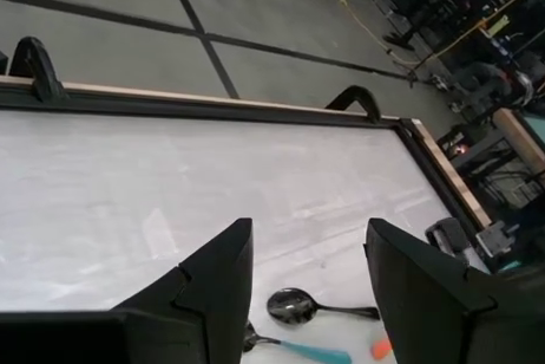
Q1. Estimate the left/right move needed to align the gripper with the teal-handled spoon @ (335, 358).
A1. Right: 5.2 centimetres.

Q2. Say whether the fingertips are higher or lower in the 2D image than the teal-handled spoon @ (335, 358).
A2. Higher.

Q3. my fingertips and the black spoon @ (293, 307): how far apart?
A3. Approx. 31.7 centimetres.

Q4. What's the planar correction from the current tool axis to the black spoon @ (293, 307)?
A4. Right: 0.8 centimetres, then down: 21.8 centimetres.

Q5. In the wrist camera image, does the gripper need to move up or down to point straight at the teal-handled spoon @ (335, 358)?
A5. Down.

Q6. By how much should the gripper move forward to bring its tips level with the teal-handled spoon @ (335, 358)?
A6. Approx. 21.0 centimetres.

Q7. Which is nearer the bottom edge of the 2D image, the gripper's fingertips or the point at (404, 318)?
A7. The point at (404, 318).

